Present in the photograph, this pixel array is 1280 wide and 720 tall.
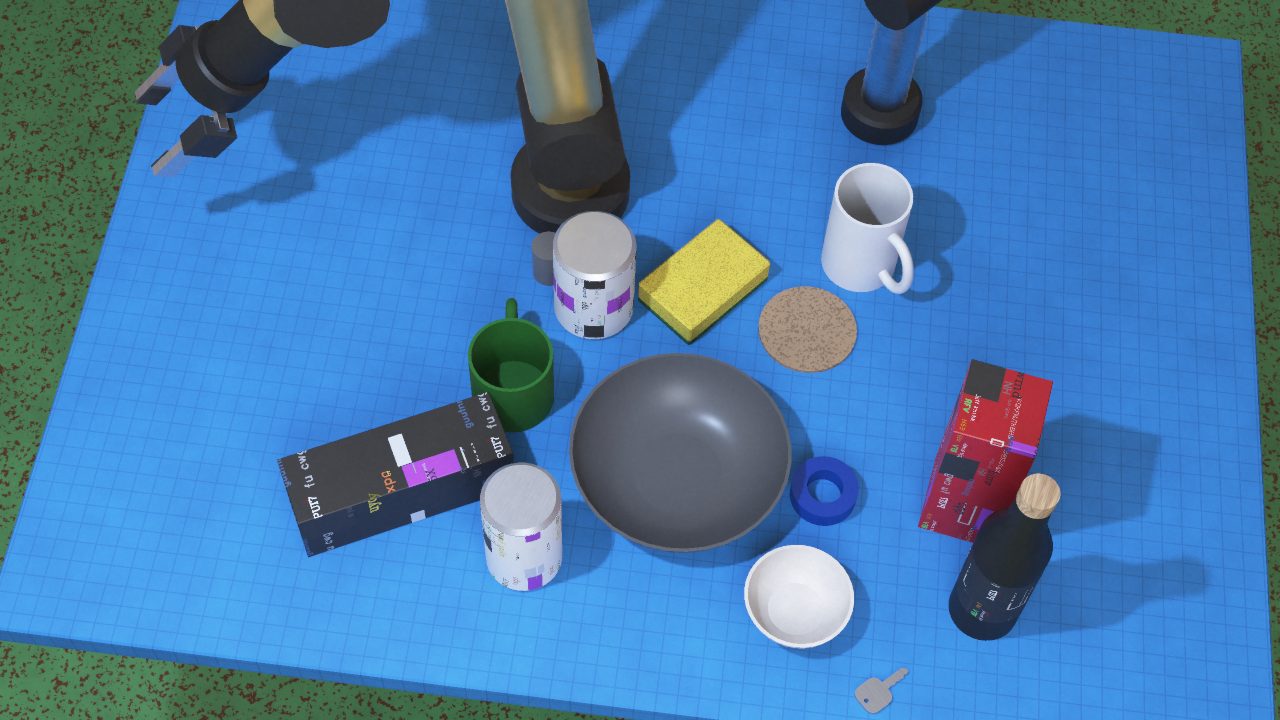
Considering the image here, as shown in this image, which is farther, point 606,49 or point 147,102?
point 606,49

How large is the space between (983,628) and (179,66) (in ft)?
2.67

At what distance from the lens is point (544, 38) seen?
155.9cm

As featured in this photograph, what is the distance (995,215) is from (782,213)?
0.21m

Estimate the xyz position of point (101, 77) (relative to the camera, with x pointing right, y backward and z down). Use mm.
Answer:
(-850, -2968, -446)

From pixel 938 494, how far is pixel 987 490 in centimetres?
4.8

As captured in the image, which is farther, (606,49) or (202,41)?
(606,49)

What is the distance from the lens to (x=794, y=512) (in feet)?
5.44

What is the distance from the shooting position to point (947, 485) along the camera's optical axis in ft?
5.16

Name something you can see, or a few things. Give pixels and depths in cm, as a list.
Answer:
- mug (863, 245): 170.4 cm
- box (985, 449): 150.3 cm

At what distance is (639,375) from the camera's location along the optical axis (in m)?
1.68

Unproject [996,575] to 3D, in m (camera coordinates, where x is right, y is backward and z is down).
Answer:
(0.283, -1.492, 0.171)

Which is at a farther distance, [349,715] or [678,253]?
[349,715]

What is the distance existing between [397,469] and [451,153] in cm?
38.7

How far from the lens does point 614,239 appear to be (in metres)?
1.66

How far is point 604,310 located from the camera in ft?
5.55

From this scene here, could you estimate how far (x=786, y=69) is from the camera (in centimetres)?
190.1

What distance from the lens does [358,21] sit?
144.3 cm
